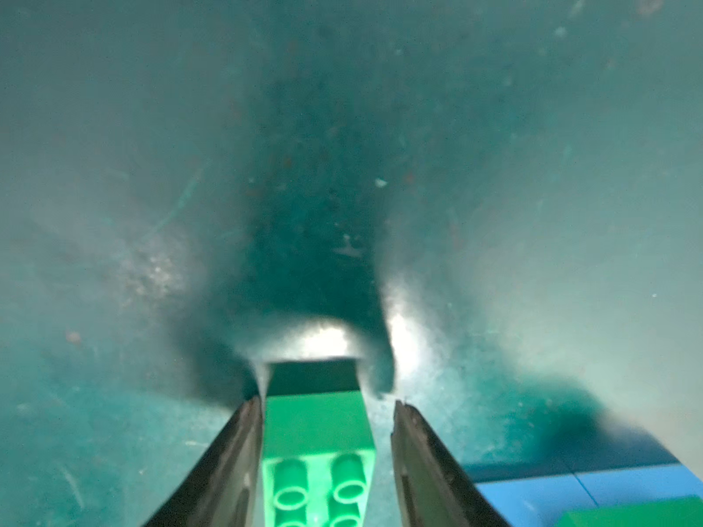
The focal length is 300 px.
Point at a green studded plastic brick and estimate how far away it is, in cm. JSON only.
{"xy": [317, 467], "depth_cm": 7.8}
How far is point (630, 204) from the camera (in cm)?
8.0
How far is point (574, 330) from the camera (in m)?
0.098
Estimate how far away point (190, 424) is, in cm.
9.4
